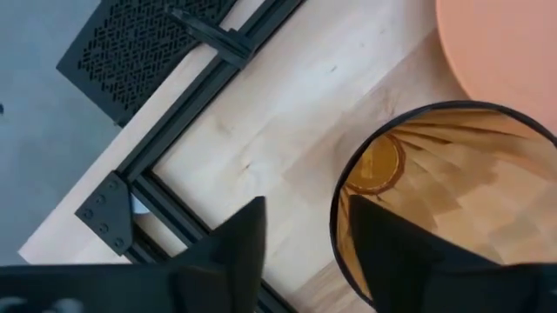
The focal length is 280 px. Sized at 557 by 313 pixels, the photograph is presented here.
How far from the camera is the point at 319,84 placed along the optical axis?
0.256 meters

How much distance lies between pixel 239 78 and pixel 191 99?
0.160ft

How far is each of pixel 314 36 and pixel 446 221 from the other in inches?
8.15

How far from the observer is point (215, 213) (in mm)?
284

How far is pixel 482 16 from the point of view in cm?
23.3

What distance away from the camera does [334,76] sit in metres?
0.253

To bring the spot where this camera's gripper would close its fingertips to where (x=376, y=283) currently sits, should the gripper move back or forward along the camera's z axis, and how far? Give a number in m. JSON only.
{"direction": "back", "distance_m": 0.028}

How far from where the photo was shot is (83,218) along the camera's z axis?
27.4 centimetres

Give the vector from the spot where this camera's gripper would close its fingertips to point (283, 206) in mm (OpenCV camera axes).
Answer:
(-8, 27, 166)

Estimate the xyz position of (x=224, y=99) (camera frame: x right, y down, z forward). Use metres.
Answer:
(-0.053, -0.057, 0.267)

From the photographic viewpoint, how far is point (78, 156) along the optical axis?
3.904ft

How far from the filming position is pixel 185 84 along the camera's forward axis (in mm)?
264

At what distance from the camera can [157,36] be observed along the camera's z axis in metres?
0.538

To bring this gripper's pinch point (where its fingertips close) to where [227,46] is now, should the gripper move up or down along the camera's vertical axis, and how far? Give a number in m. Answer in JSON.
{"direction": "up", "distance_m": 0.110}

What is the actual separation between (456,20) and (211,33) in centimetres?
20.3

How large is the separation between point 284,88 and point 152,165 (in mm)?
152

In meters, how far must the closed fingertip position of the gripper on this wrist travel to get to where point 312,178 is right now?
0.160

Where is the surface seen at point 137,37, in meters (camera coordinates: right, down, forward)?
(-0.278, -0.236, 0.542)

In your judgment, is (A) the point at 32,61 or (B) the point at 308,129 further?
(A) the point at 32,61

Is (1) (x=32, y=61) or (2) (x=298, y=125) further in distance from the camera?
(1) (x=32, y=61)

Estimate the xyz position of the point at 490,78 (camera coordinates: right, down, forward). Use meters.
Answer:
(0.179, -0.069, 0.238)

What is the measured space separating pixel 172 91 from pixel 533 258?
1.207ft

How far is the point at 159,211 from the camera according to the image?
26.6 cm

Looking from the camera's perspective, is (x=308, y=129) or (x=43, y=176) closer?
(x=308, y=129)

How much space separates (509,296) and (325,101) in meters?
0.230
